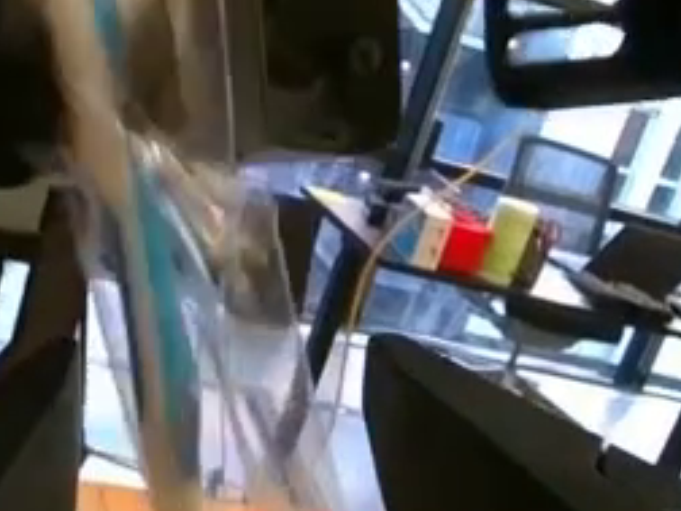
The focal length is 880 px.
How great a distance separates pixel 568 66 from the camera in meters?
0.182

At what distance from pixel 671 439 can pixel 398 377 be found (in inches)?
133.68

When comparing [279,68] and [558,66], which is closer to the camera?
[279,68]

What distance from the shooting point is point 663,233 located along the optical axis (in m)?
2.900

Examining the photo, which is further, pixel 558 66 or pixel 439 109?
pixel 439 109

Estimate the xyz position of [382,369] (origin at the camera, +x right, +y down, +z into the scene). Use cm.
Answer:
(0.4, 1.3, 10.3)

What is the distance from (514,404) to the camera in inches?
3.49

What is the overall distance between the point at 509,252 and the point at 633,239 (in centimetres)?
62.1

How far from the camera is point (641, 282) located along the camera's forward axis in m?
2.872

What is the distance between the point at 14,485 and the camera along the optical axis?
6.8 cm

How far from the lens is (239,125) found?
0.156 m

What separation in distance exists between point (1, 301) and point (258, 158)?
32.63 inches

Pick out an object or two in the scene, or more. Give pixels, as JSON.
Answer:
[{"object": "wrapped toothbrush", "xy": [179, 352]}]

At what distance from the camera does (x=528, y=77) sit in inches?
7.26

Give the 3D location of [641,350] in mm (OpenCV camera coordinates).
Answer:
(1317, 419, 4328)

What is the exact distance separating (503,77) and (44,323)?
447mm

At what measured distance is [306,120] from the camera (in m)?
0.160
